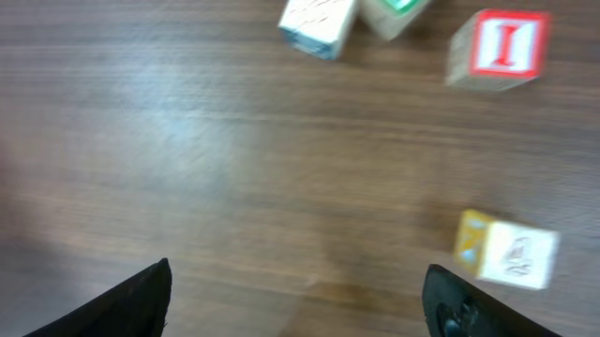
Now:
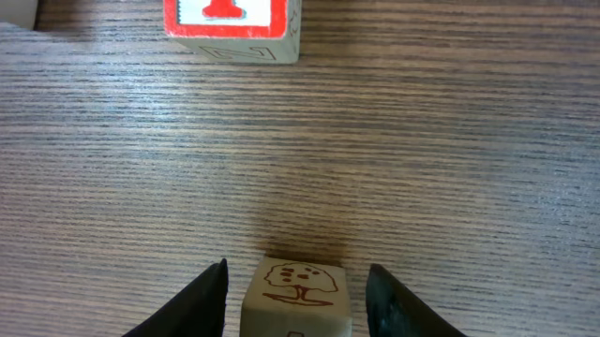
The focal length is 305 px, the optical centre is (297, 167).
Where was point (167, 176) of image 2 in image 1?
[404, 155]
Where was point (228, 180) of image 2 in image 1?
[445, 159]
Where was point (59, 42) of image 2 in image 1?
[345, 69]
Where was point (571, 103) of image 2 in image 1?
out of view
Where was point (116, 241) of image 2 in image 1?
[361, 196]
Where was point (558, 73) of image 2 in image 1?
out of view
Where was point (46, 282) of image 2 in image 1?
[305, 222]
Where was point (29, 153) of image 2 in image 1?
[311, 135]
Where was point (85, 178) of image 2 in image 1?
[347, 153]
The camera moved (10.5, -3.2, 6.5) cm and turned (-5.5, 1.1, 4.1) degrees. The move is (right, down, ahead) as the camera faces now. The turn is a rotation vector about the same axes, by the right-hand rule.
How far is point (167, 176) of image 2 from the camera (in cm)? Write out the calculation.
Match in image 1: (404, 155)
Lens distortion: small
Without the rotation = (404, 155) rotated by (5.5, -1.1, -4.1) degrees = (396, 118)
Shift in x = 396 - 167 = 229 px
Pixels from centre = 396 - 297 = 99 px
Depth = (focal length × move right - pixels from centre × move ahead) / shift = (305 × 10.5 - 99 × 6.5) / 229 = (3202.5 - 643.5) / 229 = 2559 / 229 = 11.2 cm
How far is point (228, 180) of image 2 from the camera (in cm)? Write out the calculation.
Match in image 1: (445, 159)
Lens distortion: small
Without the rotation = (445, 159) rotated by (5.5, -1.1, -4.1) degrees = (437, 119)
Shift in x = 437 - 228 = 209 px
Pixels from centre = 437 - 297 = 140 px
Depth = (focal length × move right - pixels from centre × move ahead) / shift = (305 × 10.5 - 140 × 6.5) / 209 = (3202.5 - 910) / 209 = 2292.5 / 209 = 11.0 cm
